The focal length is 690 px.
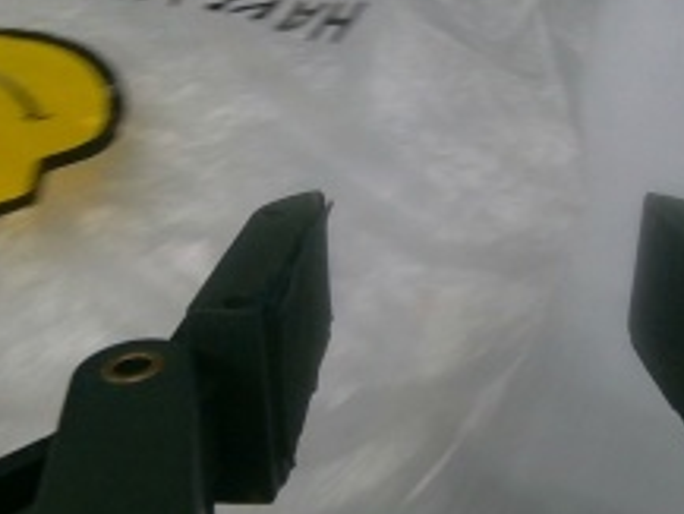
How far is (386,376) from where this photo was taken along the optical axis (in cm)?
15.4

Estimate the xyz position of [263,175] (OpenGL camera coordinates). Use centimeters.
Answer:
(-2.2, 2.4, -19.9)

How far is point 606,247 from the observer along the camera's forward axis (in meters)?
0.16

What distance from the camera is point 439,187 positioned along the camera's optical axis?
186 mm

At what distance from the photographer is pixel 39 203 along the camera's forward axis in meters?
0.21

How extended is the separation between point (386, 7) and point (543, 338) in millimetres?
141

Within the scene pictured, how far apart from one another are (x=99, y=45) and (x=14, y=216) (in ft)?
0.25

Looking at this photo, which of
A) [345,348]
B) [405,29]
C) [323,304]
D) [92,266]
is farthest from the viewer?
[405,29]

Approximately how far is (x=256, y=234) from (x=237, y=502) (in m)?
0.03

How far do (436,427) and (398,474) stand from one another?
0.01 m

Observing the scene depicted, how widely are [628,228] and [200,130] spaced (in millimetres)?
128

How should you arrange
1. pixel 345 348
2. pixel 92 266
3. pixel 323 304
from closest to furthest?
1. pixel 323 304
2. pixel 345 348
3. pixel 92 266

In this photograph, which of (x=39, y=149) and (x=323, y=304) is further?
(x=39, y=149)

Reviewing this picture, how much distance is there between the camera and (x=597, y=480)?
12.9cm

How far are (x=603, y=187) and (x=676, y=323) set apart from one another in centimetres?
9.7

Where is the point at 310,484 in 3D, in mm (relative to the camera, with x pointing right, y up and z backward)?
(-6, -46, -142)

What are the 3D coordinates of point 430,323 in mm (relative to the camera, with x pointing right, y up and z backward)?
(21, -15, -160)

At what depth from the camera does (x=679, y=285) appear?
8.4 centimetres

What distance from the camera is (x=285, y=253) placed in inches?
3.43

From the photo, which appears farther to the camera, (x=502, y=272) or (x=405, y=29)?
(x=405, y=29)

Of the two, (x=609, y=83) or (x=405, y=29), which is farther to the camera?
(x=405, y=29)

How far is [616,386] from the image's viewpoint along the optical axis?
0.462 ft

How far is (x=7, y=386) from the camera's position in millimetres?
173
